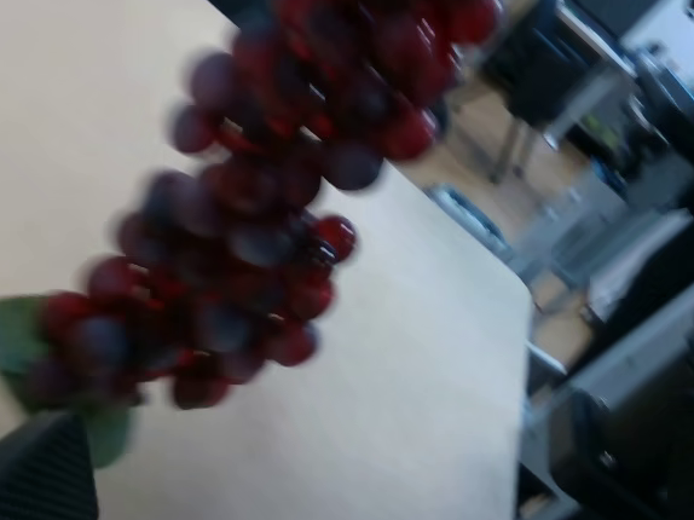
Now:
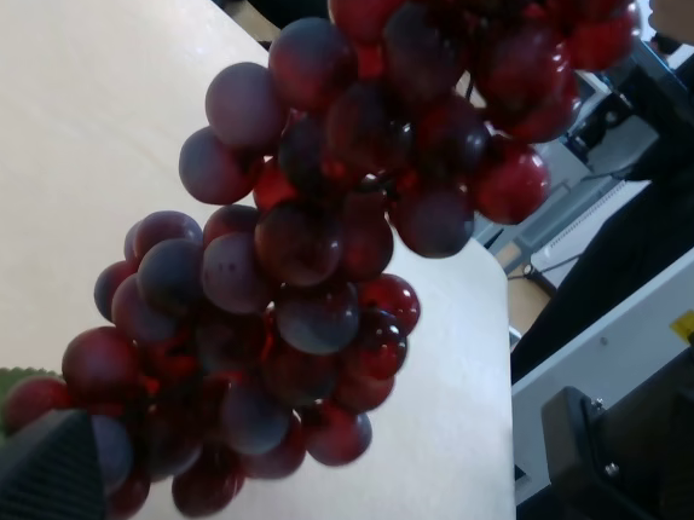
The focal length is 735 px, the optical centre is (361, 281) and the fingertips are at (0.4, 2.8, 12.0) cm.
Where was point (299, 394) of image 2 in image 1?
[253, 302]
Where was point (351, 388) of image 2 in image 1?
[296, 301]
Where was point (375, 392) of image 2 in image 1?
[316, 303]
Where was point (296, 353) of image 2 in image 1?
[247, 268]
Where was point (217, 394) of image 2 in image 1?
[193, 305]
